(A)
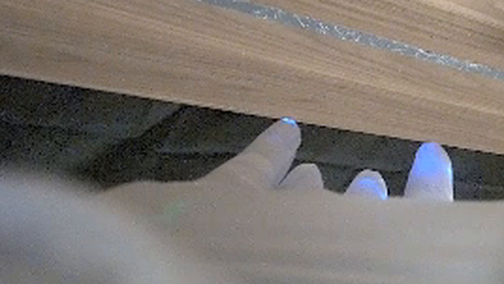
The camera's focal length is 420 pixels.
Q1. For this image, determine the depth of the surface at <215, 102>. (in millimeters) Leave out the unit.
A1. 582

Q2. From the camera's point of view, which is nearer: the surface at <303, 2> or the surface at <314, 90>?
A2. surface at <303, 2>

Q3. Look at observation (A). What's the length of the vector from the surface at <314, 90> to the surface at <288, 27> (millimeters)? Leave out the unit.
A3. 144

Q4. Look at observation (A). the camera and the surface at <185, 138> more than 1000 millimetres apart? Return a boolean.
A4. false

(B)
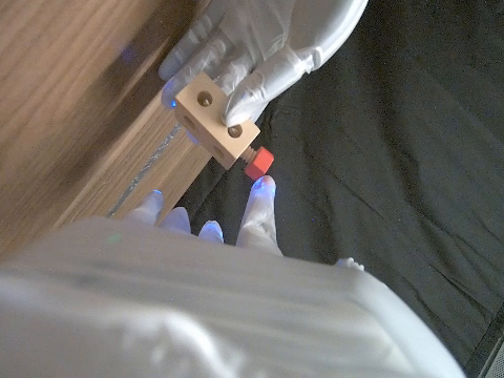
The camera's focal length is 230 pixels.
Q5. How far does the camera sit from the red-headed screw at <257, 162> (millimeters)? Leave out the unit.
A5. 162

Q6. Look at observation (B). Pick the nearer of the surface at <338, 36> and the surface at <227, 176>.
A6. surface at <338, 36>

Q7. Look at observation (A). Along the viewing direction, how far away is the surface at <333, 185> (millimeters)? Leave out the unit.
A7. 631

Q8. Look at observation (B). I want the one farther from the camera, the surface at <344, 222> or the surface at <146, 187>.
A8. surface at <344, 222>

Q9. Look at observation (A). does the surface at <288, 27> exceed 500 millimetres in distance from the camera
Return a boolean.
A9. false

